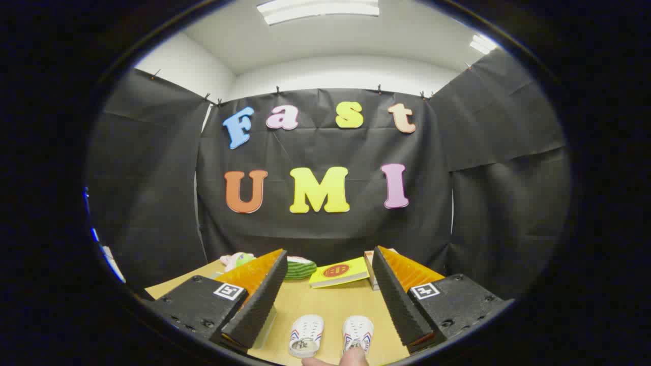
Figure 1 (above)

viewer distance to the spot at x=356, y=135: 110.9 cm
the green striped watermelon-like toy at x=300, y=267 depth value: 70.0 cm
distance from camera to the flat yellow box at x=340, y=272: 68.5 cm
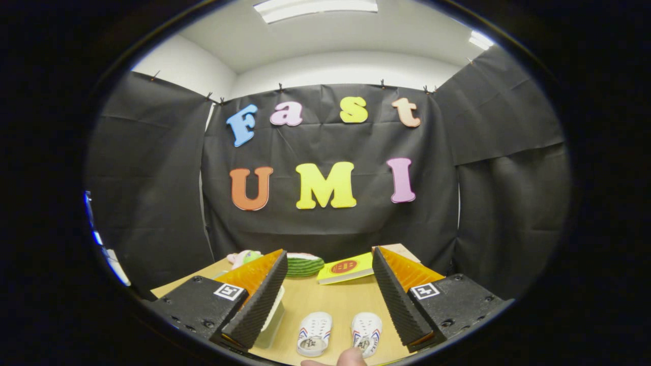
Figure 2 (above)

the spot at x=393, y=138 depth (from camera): 105.6 cm
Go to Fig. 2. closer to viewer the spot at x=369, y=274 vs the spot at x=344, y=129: the spot at x=369, y=274
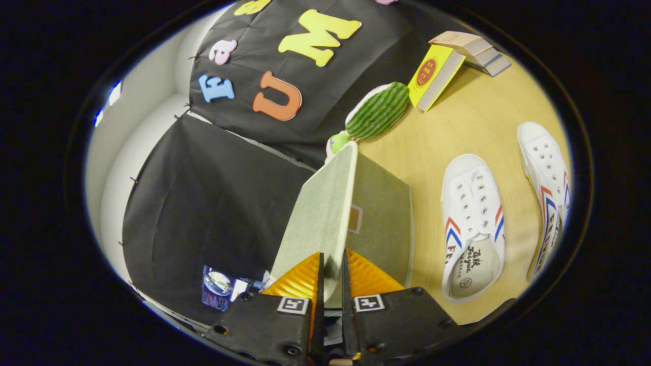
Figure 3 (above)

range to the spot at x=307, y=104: 80.6 cm
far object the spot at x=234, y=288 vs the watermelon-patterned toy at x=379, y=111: the spot at x=234, y=288
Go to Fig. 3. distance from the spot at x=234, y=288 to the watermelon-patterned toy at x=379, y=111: 123.0 cm
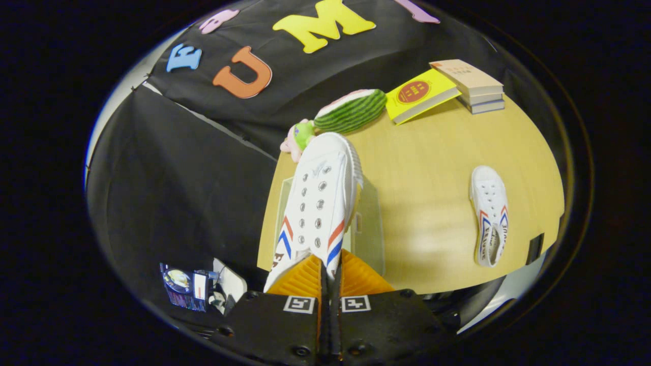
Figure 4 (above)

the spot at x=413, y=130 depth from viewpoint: 46.2 cm
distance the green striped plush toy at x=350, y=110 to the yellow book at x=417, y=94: 24.7 cm
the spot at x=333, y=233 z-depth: 12.6 cm
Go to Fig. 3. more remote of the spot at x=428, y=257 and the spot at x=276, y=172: the spot at x=276, y=172
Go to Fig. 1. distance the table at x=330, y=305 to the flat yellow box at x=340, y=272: 20.5 cm
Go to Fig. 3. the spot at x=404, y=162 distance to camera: 39.5 cm
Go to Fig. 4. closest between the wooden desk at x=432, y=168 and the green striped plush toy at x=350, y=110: the wooden desk
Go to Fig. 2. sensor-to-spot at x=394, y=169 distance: 103.4 cm
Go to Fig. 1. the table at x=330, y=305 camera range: 50.2 cm
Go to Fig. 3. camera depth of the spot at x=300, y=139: 106.0 cm
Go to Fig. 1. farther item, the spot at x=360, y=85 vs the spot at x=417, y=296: the spot at x=360, y=85
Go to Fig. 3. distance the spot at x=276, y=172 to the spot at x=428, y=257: 110.9 cm
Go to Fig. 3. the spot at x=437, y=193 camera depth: 26.6 cm
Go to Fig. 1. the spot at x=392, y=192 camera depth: 104.0 cm
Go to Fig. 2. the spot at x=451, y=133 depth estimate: 98.5 cm
